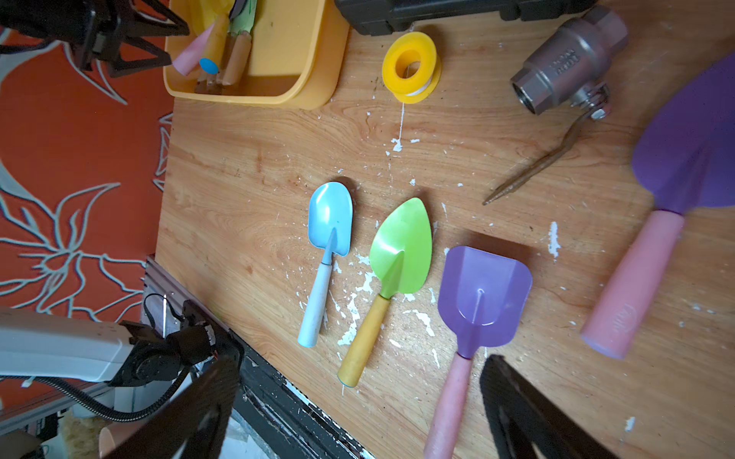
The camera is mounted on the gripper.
Of the point at <376, 136> and the point at <547, 411>, the one sitting further away is the point at <376, 136>.
The camera is separated from the point at <542, 309> by 22.9 cm.
The difference in camera distance, the point at <185, 319> minus the point at <505, 19>, is 29.9 cm.
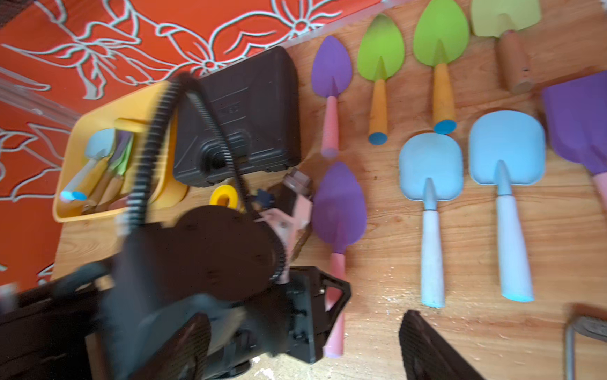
Of the point at <527, 194> and the point at <121, 66>, the one sitting further away is the point at <121, 66>.
The camera is separated from the point at <450, 213> by 29.6 cm.
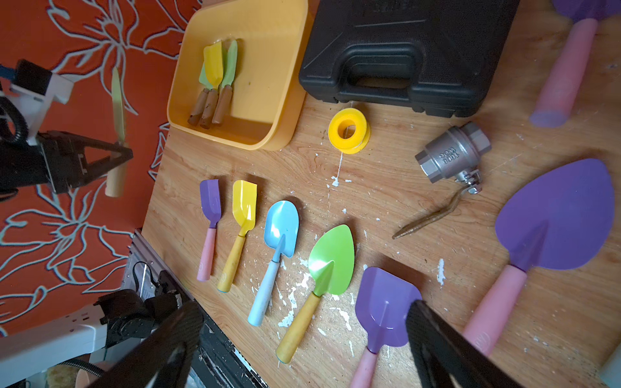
Of the point at <520, 328> and the point at <49, 208>, the one sitting further away is the point at <49, 208>.
The camera is separated from the point at <444, 352> by 7.3 cm.
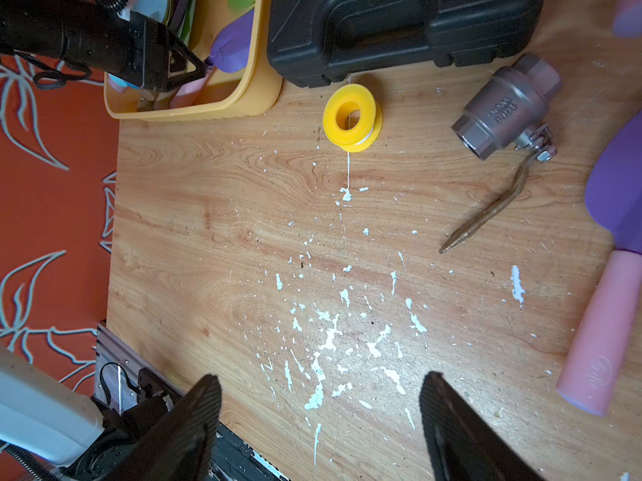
Of the point at <437, 65> and the point at <615, 122>, the one sitting further away is the point at <437, 65>.
The camera is separated from the point at <242, 128> by 38.8 cm.
